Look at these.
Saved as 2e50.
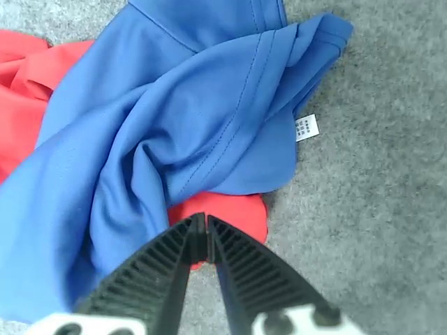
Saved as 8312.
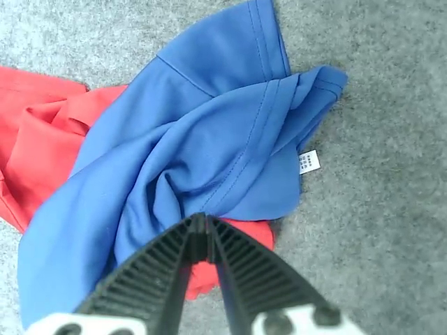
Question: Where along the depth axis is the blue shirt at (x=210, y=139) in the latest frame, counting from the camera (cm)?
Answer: Roughly 21 cm.

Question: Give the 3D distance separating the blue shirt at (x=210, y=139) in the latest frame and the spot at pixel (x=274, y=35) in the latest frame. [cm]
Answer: Roughly 9 cm.

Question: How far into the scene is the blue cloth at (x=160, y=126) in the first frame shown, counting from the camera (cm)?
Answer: Roughly 18 cm.

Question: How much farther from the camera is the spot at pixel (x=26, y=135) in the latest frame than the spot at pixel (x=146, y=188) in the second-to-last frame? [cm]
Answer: 6 cm.

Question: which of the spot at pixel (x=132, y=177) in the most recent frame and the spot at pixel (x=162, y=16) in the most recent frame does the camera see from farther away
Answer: The spot at pixel (x=162, y=16) in the most recent frame.

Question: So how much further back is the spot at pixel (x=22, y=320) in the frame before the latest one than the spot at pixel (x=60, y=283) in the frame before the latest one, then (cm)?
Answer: Roughly 3 cm.

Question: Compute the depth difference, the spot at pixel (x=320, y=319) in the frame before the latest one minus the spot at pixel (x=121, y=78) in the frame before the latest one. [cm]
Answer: Roughly -11 cm.

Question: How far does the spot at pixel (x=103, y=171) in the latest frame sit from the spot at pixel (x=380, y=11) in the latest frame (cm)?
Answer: Roughly 23 cm.

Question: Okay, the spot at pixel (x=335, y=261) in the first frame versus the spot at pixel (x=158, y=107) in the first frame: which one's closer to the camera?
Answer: The spot at pixel (x=158, y=107) in the first frame.

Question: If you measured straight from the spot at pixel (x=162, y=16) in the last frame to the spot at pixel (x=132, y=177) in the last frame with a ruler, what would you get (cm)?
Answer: Roughly 13 cm.

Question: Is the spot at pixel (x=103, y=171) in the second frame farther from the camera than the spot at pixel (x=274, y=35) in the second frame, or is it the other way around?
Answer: The spot at pixel (x=274, y=35) in the second frame.

